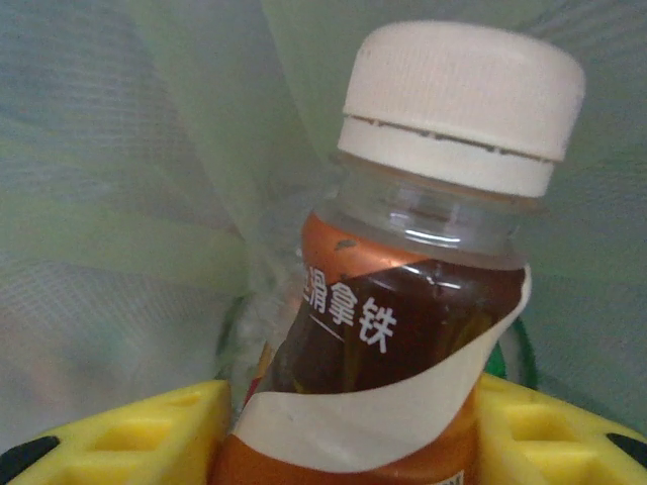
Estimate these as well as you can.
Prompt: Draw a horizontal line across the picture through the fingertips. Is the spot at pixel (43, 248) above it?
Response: yes

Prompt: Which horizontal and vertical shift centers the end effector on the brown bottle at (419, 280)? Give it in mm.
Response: right: 13 / up: 42

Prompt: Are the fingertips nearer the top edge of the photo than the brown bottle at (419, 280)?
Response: no

